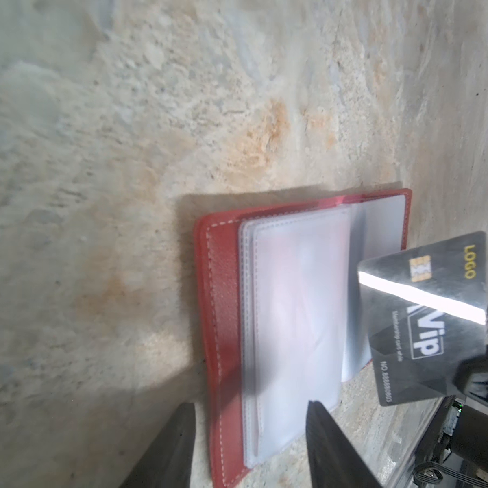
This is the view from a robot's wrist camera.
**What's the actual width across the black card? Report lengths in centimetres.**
6.0 centimeters

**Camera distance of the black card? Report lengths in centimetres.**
13.1 centimeters

